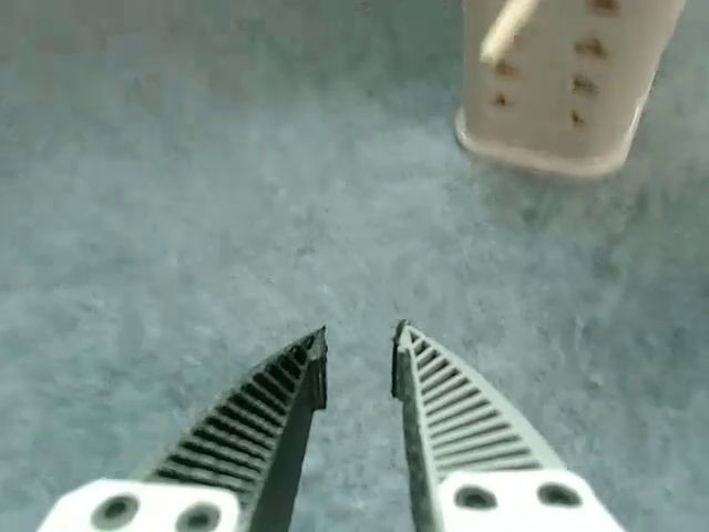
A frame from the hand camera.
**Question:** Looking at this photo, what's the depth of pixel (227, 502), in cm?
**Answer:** I'd say 7.3 cm.

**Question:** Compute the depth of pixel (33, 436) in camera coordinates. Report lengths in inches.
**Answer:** Maybe 7.4 in.

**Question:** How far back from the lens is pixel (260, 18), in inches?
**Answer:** Looks like 11.2 in.

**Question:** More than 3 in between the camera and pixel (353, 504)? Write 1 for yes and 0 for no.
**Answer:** 1

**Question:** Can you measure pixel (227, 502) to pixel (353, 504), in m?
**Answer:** About 0.095 m apart.

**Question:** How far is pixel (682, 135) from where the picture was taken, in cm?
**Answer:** It's about 20.0 cm away.

